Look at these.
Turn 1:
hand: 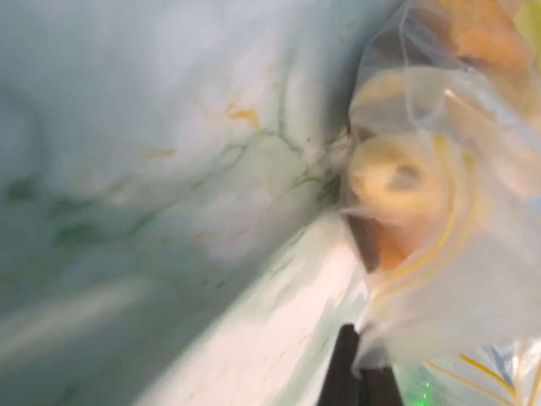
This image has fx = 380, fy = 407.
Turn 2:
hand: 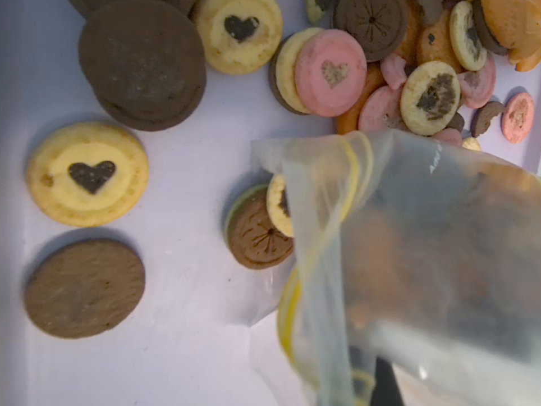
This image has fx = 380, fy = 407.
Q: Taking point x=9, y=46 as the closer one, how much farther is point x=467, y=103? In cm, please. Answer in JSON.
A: {"answer_cm": 7.2}
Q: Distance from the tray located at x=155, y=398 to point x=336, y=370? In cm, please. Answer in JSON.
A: {"answer_cm": 12.5}
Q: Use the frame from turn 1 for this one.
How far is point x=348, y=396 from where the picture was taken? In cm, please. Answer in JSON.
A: {"answer_cm": 7.5}
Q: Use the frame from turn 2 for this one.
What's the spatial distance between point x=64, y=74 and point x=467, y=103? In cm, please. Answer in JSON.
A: {"answer_cm": 18.2}
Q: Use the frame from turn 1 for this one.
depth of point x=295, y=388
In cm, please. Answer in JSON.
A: {"answer_cm": 15.9}
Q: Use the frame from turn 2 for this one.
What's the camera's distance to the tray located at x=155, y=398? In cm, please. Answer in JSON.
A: {"answer_cm": 17.9}
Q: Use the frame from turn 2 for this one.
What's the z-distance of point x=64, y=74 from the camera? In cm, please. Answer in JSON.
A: {"answer_cm": 12.4}
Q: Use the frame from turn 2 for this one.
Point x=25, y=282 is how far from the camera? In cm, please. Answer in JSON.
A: {"answer_cm": 14.2}
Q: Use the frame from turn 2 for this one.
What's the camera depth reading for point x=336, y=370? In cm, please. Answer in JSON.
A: {"answer_cm": 7.5}
